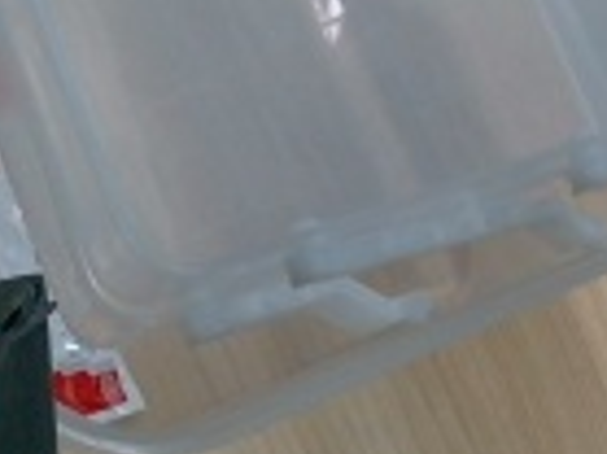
please estimate depth for the surface at [41, 198]
Give it in m.
=> 0.243
depth of the surface at [500, 377]
Give it in m.
=> 0.320
Let me check the distance from the red-and-white label seen at [2, 198] to the surface at [316, 338]. Give it in m.
=> 0.106
